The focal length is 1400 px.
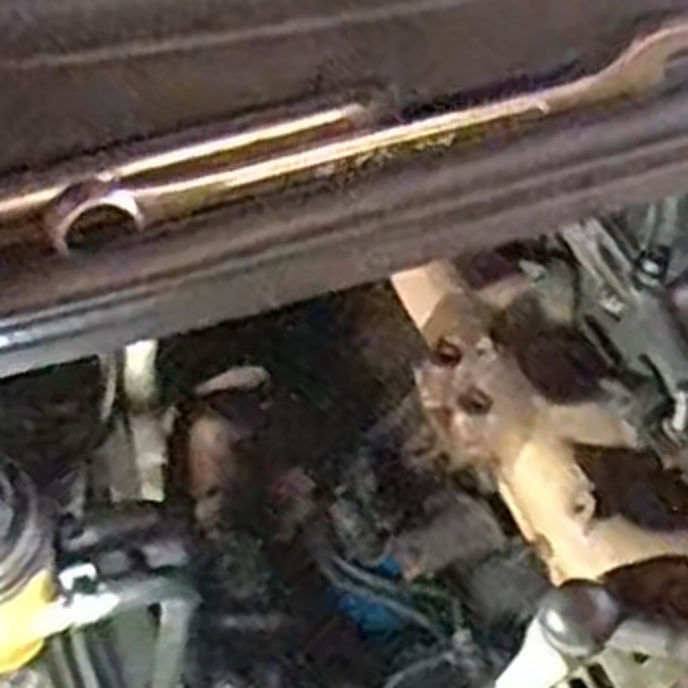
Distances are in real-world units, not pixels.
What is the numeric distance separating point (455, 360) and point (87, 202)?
0.47m

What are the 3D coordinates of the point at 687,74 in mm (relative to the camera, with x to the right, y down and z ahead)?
(103, -81, 417)

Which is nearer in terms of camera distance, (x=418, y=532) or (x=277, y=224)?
(x=277, y=224)

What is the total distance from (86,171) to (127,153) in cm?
1.2

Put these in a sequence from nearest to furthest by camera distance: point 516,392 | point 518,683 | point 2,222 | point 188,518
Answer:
1. point 2,222
2. point 518,683
3. point 516,392
4. point 188,518

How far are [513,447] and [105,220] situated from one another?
0.44 meters

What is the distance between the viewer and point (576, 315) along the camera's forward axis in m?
0.84

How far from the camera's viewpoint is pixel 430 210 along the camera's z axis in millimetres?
396

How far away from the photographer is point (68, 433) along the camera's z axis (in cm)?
79.2

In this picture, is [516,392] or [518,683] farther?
[516,392]

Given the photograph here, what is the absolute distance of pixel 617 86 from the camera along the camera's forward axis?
0.41 m

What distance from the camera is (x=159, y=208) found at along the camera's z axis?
0.39 metres

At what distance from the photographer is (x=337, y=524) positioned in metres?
0.95

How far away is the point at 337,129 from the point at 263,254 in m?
0.04

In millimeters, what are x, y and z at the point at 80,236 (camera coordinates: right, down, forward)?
(-72, -29, 391)

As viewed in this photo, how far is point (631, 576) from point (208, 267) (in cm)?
30.1

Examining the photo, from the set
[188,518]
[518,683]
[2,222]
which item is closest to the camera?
[2,222]

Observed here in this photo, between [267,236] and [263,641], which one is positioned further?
[263,641]

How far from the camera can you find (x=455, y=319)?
0.84m

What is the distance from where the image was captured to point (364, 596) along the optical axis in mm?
960

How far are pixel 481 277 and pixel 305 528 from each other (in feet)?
0.71

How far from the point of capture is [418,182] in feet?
1.30

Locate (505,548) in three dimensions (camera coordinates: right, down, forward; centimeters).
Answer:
(11.1, 14.1, 95.5)
